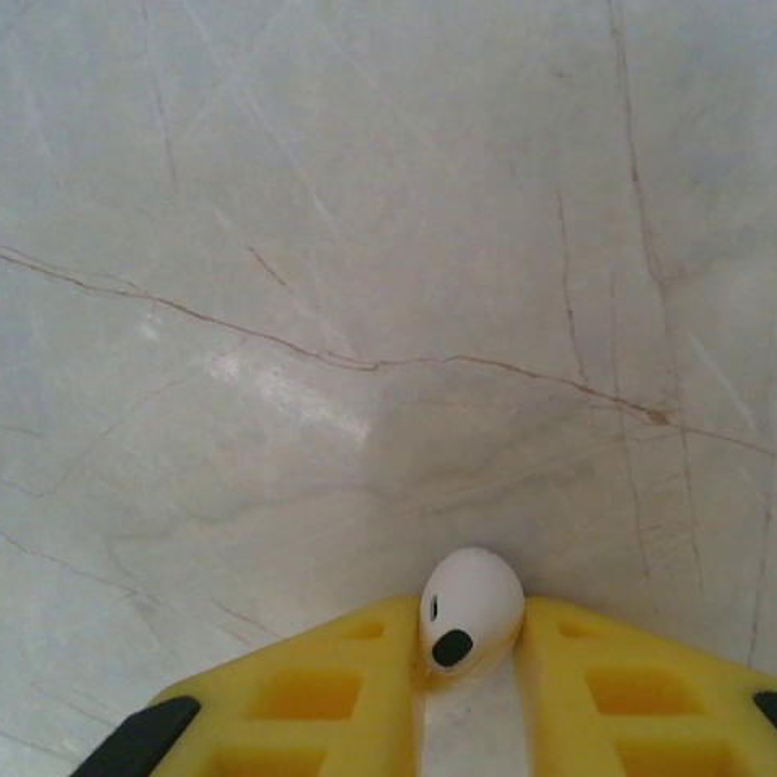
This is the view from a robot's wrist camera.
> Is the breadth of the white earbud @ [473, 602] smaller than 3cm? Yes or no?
yes
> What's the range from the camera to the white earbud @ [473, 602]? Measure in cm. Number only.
8
